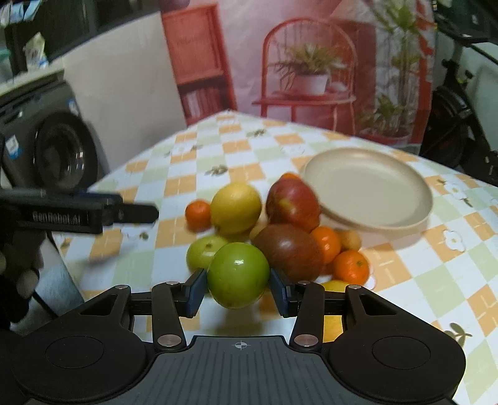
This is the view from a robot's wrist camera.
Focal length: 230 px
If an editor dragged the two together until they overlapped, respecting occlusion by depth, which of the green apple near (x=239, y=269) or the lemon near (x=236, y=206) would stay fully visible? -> The green apple
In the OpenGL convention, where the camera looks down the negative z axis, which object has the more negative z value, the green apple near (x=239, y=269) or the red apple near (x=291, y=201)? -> The red apple
